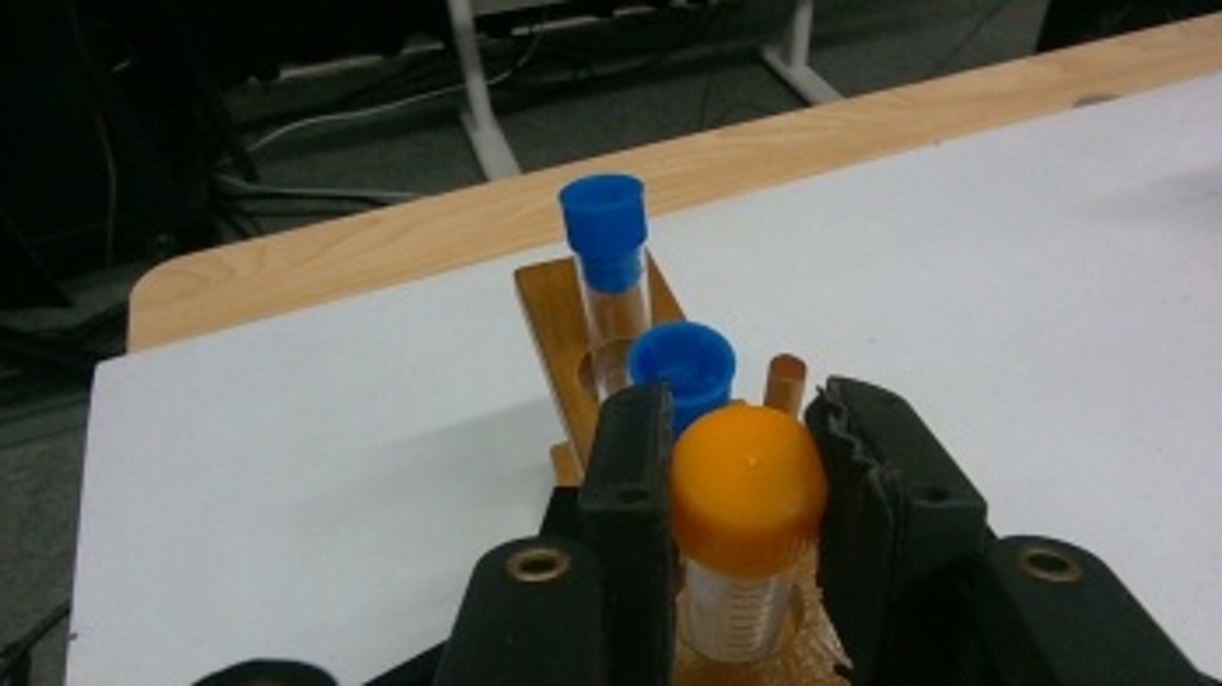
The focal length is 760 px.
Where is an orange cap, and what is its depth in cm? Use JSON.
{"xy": [744, 463], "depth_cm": 8.6}
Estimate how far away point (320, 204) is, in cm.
148.8
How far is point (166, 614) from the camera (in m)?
0.224
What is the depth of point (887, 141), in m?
0.443
